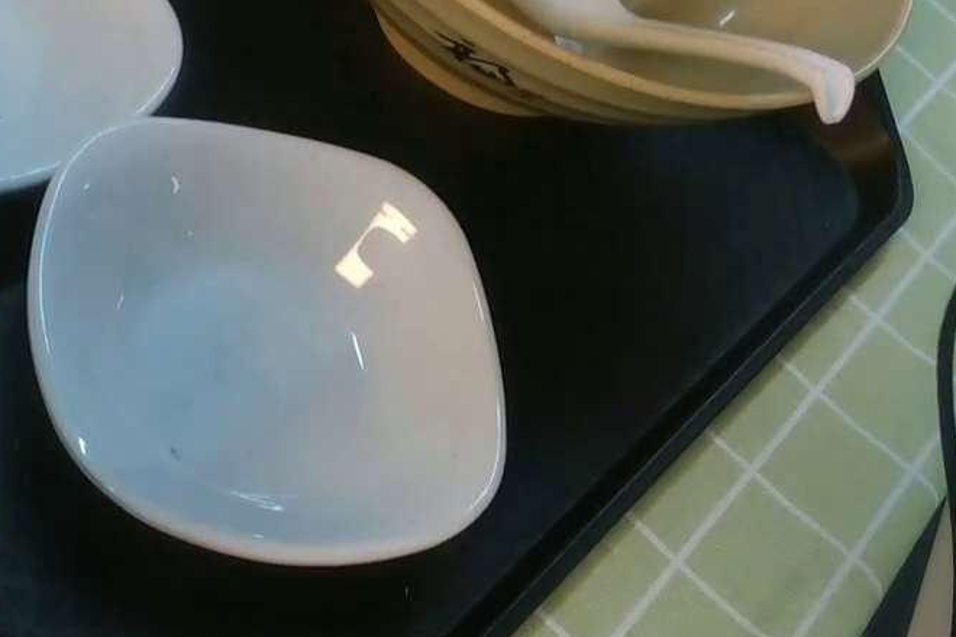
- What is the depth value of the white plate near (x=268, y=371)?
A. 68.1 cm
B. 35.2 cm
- B. 35.2 cm
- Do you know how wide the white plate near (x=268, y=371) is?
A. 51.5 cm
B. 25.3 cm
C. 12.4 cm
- C. 12.4 cm
